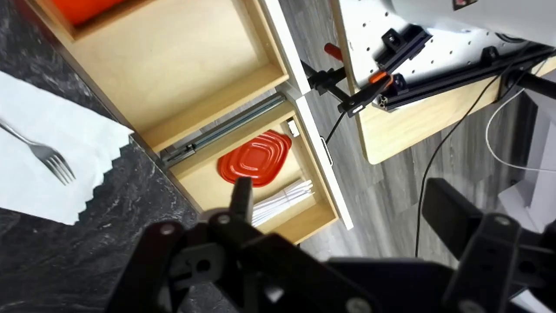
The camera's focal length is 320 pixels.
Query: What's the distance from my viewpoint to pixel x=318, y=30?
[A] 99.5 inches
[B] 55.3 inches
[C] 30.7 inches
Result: B
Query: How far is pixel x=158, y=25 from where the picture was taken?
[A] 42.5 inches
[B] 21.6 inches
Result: B
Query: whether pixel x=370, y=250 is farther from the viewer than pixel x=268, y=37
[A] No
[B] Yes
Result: B
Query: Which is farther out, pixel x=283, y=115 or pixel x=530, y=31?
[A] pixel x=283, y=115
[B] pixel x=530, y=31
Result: A
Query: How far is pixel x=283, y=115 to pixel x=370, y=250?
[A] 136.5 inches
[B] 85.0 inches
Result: B
